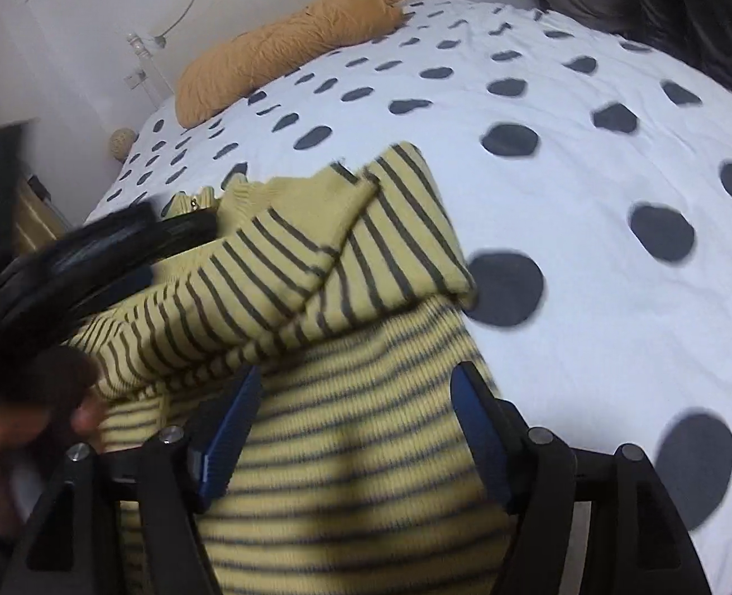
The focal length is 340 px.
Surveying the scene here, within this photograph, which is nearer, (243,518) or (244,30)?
(243,518)

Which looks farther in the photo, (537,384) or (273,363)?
(273,363)

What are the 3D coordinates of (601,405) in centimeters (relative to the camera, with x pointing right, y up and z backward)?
(12.3, -5.8, -14.3)

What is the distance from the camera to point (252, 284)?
248 millimetres

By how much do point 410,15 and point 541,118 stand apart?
101.1cm

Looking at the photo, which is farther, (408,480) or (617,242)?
(617,242)

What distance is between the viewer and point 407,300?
208 millimetres

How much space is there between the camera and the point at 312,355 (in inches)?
8.60

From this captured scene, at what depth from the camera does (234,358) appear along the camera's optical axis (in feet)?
0.781

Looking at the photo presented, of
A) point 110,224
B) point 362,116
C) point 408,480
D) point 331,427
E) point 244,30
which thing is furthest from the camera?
point 244,30

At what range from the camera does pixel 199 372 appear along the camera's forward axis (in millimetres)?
245

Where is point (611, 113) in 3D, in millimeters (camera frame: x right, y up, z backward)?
(275, 196, -267)

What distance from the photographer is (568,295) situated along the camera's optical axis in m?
0.186

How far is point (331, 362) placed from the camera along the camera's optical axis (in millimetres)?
210

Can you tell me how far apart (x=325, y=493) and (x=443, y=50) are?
749 mm

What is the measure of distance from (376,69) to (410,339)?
2.068 ft

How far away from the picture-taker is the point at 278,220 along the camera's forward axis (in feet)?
0.990

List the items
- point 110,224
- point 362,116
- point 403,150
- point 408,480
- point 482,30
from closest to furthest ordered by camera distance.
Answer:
1. point 110,224
2. point 408,480
3. point 403,150
4. point 362,116
5. point 482,30

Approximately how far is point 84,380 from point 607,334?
280mm

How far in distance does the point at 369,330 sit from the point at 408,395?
52mm

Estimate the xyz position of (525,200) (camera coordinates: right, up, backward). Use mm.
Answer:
(126, 74, -243)

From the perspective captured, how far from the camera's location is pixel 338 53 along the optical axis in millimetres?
818

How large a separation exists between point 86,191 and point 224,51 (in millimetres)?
1514
